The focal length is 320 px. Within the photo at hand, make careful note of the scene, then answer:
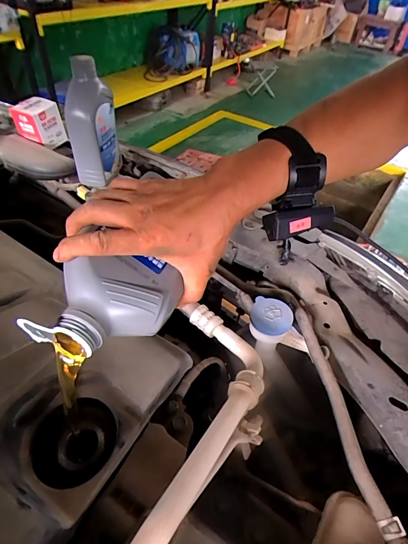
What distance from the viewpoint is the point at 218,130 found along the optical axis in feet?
8.76

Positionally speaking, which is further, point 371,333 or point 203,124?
point 203,124

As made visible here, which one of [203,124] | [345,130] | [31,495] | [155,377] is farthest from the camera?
[203,124]

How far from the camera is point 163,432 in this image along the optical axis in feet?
1.19

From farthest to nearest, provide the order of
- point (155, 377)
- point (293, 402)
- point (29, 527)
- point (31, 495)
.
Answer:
point (293, 402) → point (155, 377) → point (31, 495) → point (29, 527)

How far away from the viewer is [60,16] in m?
1.78

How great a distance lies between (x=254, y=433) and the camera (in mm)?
333

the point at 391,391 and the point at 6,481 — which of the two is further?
the point at 391,391

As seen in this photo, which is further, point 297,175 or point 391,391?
point 391,391

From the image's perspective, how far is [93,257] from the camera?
27.5 cm

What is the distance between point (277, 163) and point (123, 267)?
16.7 cm

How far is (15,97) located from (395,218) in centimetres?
261.4

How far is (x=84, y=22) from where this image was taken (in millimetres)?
1974

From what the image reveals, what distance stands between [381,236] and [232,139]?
1414 millimetres

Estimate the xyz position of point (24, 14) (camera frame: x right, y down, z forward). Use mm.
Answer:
(-952, -1368, 1721)

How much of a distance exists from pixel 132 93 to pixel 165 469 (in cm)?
280.7

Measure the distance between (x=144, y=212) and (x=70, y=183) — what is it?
0.54 metres

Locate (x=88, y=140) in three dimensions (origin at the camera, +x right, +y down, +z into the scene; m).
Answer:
(-0.215, -0.245, 0.604)

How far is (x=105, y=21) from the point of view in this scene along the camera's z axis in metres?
2.06

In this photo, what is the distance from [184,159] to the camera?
2.33 m

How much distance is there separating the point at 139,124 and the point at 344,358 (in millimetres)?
2676

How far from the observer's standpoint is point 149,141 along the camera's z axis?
259.9 cm

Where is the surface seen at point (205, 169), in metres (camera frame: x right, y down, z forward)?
(0.008, -0.739, 2.338)
